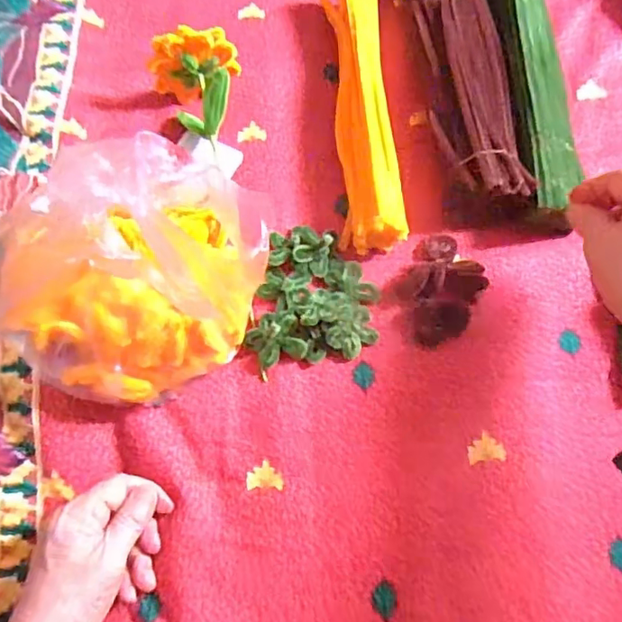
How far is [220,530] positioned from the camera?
387 mm

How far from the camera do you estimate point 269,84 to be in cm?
52.2

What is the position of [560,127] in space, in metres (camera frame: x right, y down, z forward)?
(0.206, -0.151, 0.456)

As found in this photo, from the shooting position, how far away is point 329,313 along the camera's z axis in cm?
42.2

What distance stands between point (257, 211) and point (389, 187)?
0.128m

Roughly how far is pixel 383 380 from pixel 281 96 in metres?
0.281

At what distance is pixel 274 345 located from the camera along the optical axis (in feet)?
1.396

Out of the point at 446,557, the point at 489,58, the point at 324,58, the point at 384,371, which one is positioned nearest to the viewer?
the point at 446,557

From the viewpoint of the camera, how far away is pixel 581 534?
37.8 cm

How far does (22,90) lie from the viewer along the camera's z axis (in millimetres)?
492

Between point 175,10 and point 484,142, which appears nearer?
point 484,142

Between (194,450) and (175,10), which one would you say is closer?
(194,450)

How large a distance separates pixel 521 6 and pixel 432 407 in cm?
36.4

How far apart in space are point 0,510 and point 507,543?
359mm

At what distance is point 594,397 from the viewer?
16.17 inches

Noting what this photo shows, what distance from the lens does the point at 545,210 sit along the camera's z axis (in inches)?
16.71

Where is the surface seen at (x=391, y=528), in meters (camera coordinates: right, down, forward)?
(0.056, 0.152, 0.385)

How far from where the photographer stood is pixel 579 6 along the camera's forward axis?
54.6 cm

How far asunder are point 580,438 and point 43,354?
39.4 cm

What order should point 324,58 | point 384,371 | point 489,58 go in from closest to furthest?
1. point 384,371
2. point 489,58
3. point 324,58

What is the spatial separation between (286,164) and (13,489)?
0.334 metres

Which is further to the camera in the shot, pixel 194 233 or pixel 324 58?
pixel 324 58

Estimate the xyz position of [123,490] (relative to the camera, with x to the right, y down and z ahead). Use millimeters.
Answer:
(-130, 125, 384)
